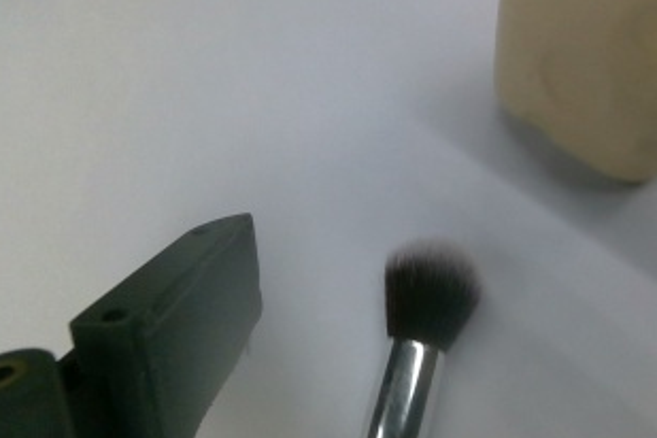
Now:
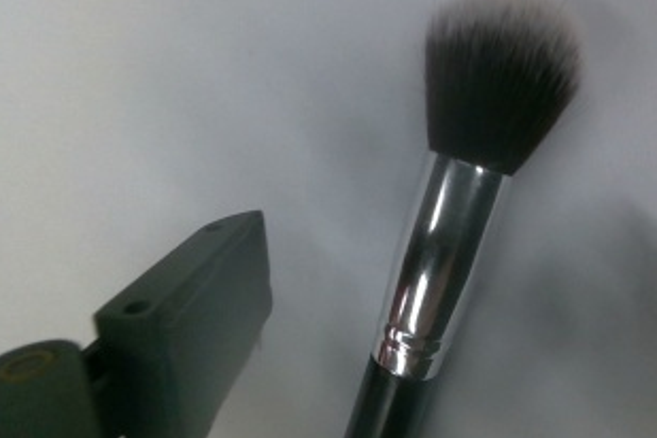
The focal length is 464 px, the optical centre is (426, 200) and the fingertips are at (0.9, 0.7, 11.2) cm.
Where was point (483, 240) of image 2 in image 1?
[429, 396]
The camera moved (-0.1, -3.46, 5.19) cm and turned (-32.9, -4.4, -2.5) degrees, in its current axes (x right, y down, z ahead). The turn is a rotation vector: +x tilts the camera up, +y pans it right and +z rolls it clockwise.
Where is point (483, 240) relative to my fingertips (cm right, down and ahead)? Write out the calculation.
Same point in image 1: (429, 396)
Lens distortion: small
With the camera's turn undone = (429, 396) rotated by (32.9, 4.4, 2.5) degrees = (462, 119)
Shift in y = 119 - 240 = -121 px
Pixels from centre = 119 - 200 = -81 px
Depth = (focal length * move down - pixels from centre * move ahead) / shift = (464 * (-3.46) - (-81) * 5.19) / (-121) = (-1605.44 - (-420.39)) / (-121) = -1185.05 / (-121) = 9.8 cm
Right of the camera = (x - centre x) * depth / focal length = (483 - 426) * 9.8 / 464 = 1.2 cm
Down from the camera = (y - centre y) * depth / focal length = (240 - 200) * 9.8 / 464 = 0.8 cm
Offset = (right, down, depth) - fingertips = (1.2, 0.8, 9.8) - (0.9, 0.7, 11.2) = (0.3, 0.1, -1.4) cm
Would closing now pinch that exact spot? yes
